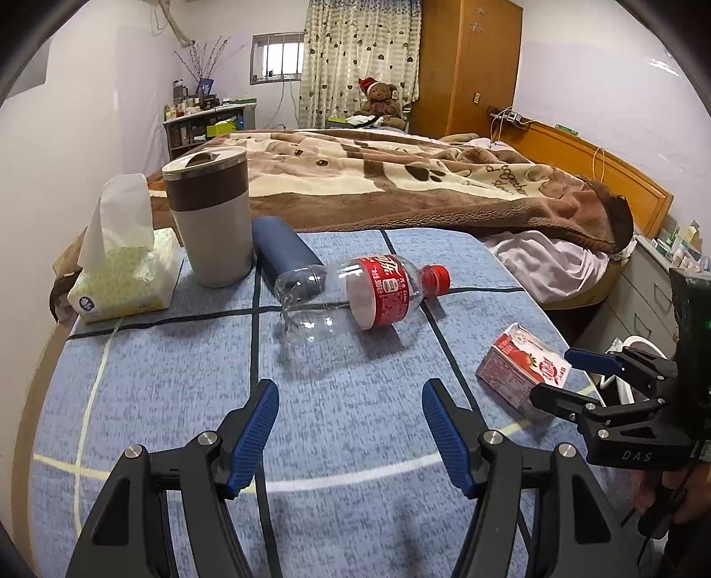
- deeper object, the spot at pixel (376,398) vs the spot at pixel (559,153): the spot at pixel (559,153)
- the spot at pixel (201,133) depth value: 1.620 m
- depth reading for the spot at pixel (381,162): 0.768 m
- distance from camera to the spot at pixel (204,113): 1.482 m
- 3D dist the spot at pixel (204,113) to the spot at pixel (493,214): 2.221 m
